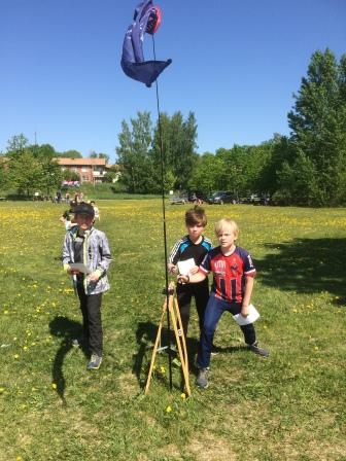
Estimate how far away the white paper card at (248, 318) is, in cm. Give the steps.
Edges: (237, 323), (257, 310)
Actual span ≈ 30.7 cm
Apparent span = √((257 − 237)² + (323 − 310)²) = 24 px
Focal length ≈ 430 px
Distance = focal length × actual span ÷ apparent span = 430 × 30.7 ÷ 24 = 550.0 cm
